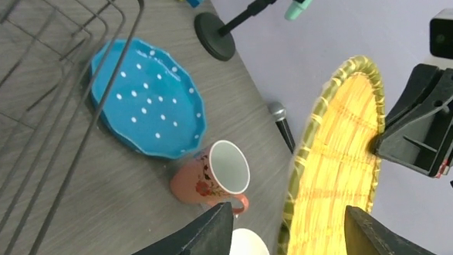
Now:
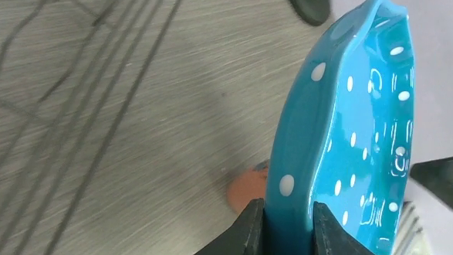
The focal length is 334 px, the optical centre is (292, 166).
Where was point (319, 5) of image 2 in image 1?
[225, 44]
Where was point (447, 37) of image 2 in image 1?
[325, 60]
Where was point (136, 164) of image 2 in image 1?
[96, 161]
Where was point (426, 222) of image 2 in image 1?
hidden
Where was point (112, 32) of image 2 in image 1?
[66, 66]
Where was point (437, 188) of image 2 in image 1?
moved
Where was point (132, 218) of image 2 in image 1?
[97, 202]
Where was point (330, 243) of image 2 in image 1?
on the gripper
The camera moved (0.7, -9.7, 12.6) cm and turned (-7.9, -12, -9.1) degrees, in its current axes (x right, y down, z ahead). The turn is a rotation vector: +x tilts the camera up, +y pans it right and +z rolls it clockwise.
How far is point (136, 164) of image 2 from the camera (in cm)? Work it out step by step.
In image 1: (96, 161)
Lens distortion: small
Without the rotation = (96, 161) rotated by (7.9, 12, 9.1) degrees = (185, 94)
Disparity in y = 94 - 164 = -70 px
Pixels from centre = 94 - 166 = -72 px
Depth = (focal length * move down - pixels from centre * move ahead) / disparity = (334 * (-9.7) - (-72) * 12.6) / (-70) = (-3239.8 - (-907.2)) / (-70) = -2332.6 / (-70) = 33.3 cm
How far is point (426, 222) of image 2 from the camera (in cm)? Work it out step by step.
In image 1: hidden, so can't triangulate
Depth by eye ≈ 78.3 cm
